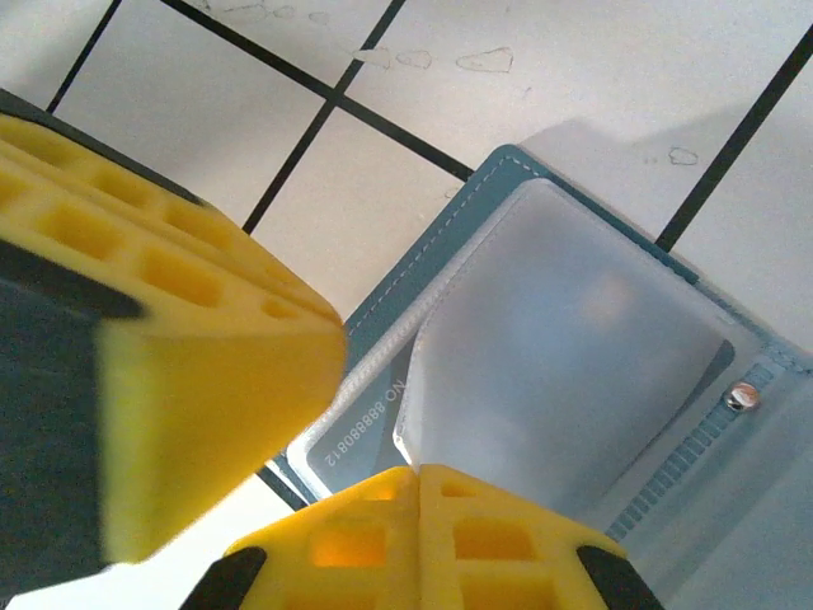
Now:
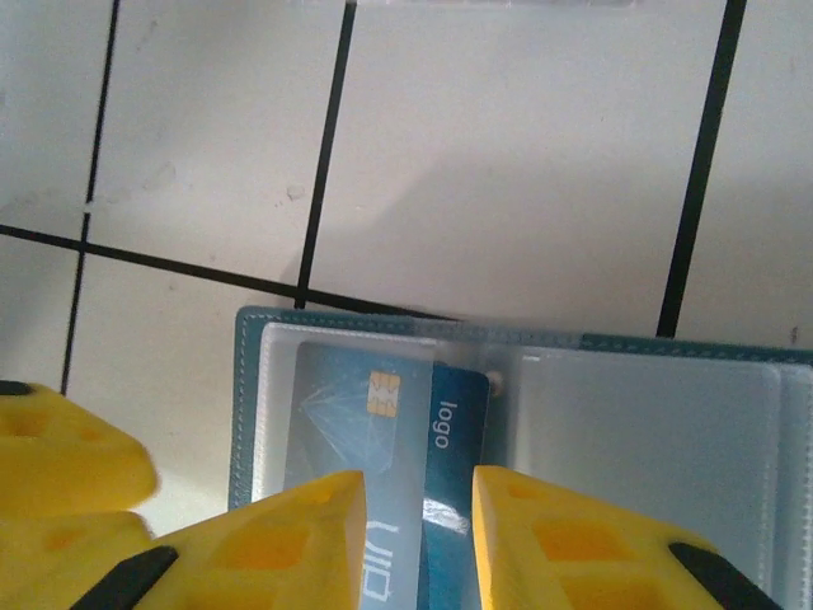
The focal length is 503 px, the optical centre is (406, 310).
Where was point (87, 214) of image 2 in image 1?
[357, 61]
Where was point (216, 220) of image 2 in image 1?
[549, 142]
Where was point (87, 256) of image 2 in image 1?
[336, 109]
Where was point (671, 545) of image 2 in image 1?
on the gripper
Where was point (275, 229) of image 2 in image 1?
[632, 186]
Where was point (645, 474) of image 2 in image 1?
out of view
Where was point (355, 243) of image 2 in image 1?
[745, 249]
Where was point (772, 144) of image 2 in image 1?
out of view
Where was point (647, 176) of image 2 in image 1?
out of view
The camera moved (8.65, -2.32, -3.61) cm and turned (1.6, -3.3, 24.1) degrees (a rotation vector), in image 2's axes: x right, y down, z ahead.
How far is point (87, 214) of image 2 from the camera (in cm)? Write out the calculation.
In image 1: (357, 61)
Lens distortion: small
Without the rotation = (357, 61) rotated by (-1.6, 3.3, -24.1) degrees = (293, 115)
Shift in x = 293 - 87 = 206 px
Pixels from centre = 293 - 406 = -113 px
Depth = (focal length * move right - pixels from centre * move ahead) / shift = (503 * 8.65 - (-113) * (-3.61)) / 206 = (4350.95 - 407.93) / 206 = 3943.02 / 206 = 19.1 cm
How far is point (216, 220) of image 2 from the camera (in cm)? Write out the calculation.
In image 1: (549, 142)
Lens distortion: small
Without the rotation = (549, 142) rotated by (-1.6, 3.3, -24.1) degrees = (499, 105)
Shift in x = 499 - 216 = 283 px
Pixels from centre = 499 - 406 = 93 px
Depth = (focal length * move right - pixels from centre * move ahead) / shift = (503 * 8.65 - 93 * (-3.61)) / 283 = (4350.95 - (-335.73)) / 283 = 4686.68 / 283 = 16.6 cm
